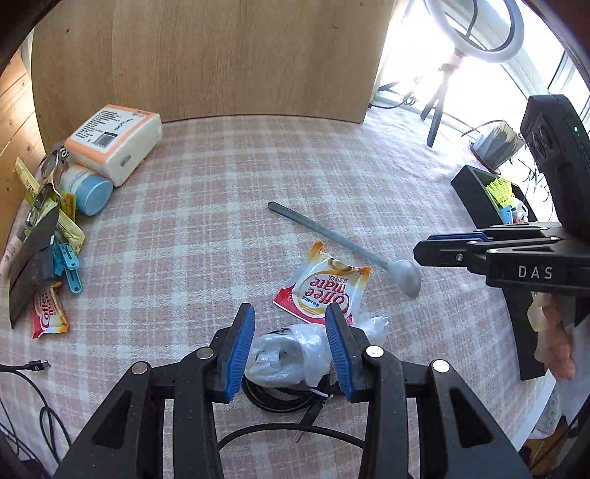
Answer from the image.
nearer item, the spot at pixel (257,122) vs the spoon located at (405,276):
spoon located at (405,276)
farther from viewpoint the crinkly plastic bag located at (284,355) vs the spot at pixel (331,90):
spot at pixel (331,90)
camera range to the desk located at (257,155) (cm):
24.2
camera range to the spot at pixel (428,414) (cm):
5.0
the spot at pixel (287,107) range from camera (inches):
11.0
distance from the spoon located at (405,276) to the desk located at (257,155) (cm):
20.4
